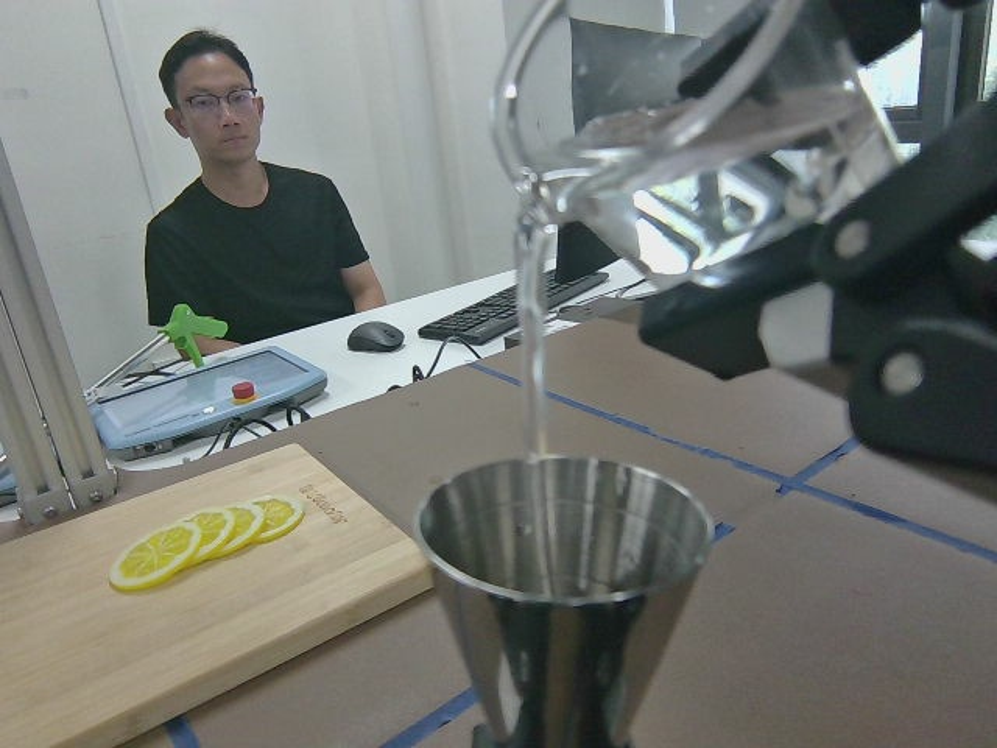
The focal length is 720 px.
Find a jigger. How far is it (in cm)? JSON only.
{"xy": [566, 560], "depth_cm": 16.8}
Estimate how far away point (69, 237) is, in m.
2.208
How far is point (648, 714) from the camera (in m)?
0.335
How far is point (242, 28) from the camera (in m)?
2.400
